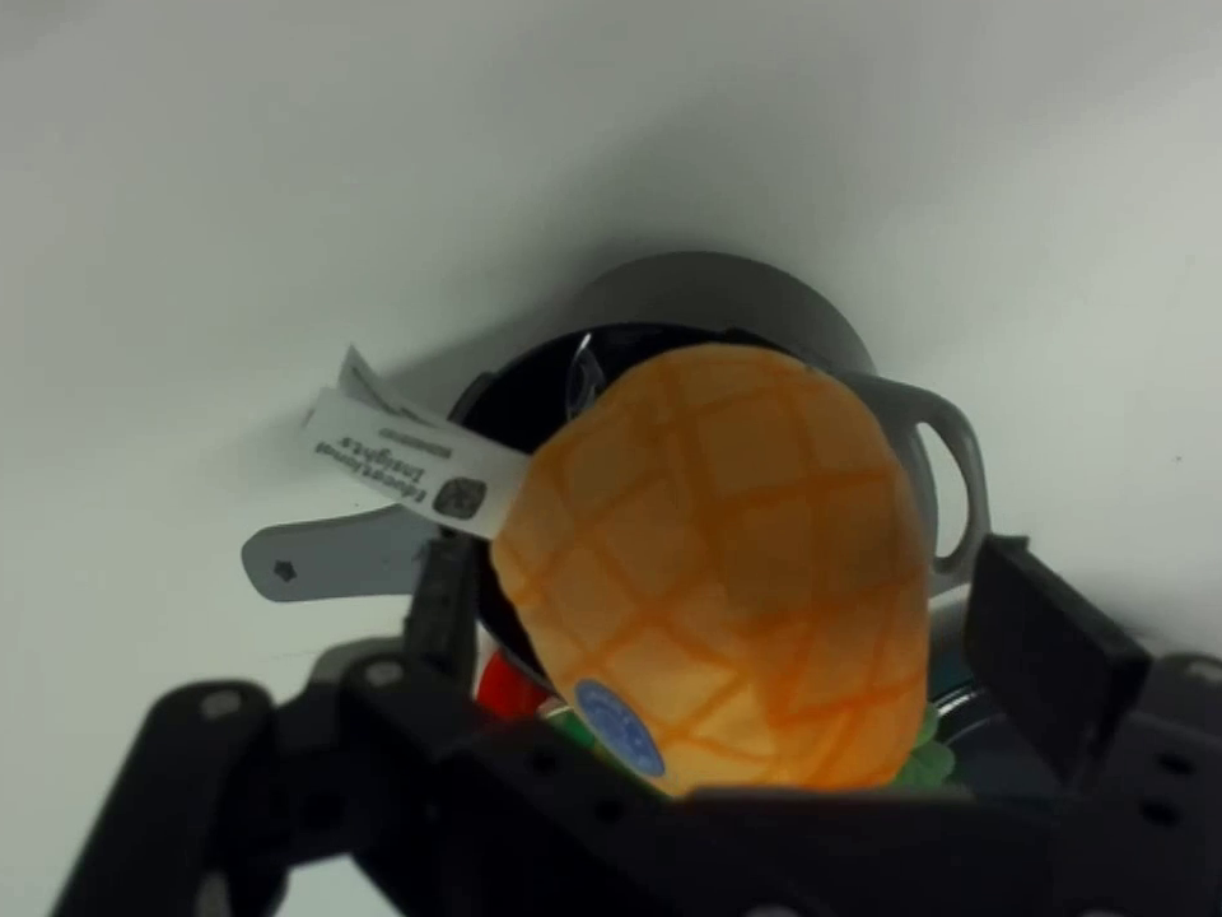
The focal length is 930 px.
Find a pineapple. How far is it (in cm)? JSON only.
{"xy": [737, 508], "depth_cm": 15.3}
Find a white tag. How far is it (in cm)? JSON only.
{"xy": [419, 464], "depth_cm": 17.6}
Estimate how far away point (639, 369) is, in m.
0.182
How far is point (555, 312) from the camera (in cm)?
29.6
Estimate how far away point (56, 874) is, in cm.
44.4
